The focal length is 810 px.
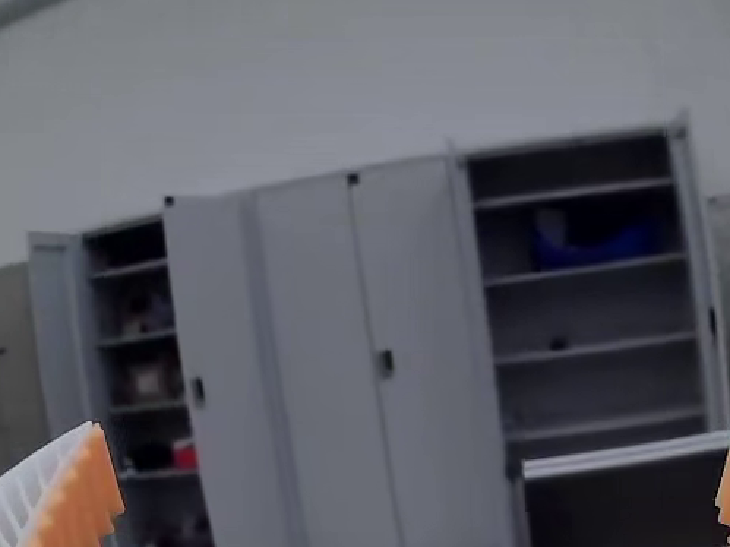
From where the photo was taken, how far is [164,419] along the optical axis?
13.799 feet

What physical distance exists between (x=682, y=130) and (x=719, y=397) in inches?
46.77

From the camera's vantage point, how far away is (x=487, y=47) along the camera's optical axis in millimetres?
3628

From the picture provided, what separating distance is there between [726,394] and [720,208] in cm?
110.3

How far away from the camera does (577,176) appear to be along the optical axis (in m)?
3.635

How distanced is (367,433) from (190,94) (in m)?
1.903

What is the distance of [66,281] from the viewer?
3.990 meters

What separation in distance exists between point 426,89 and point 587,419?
1.750 metres

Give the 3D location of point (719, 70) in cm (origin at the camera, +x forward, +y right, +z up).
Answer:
(341.0, 166.2, 99.3)

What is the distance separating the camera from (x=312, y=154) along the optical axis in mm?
3791

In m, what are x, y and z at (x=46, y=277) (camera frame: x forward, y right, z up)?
(3.873, -1.670, 0.000)

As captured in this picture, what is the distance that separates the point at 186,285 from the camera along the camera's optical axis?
3501mm

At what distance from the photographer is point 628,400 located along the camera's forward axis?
12.088 feet

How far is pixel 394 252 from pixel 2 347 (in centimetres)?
217.1

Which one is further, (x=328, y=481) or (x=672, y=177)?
(x=328, y=481)

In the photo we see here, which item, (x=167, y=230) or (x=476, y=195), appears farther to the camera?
(x=476, y=195)

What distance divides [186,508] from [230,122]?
213.1 cm

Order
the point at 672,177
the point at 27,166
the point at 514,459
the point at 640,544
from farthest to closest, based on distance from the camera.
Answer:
the point at 27,166 > the point at 514,459 > the point at 672,177 > the point at 640,544

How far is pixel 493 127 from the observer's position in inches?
142.66

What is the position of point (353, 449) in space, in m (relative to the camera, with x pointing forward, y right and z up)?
(3.740, -0.060, -0.828)

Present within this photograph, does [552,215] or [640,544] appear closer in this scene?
[640,544]

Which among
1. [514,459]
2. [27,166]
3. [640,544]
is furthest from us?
[27,166]

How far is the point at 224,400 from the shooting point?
11.771ft
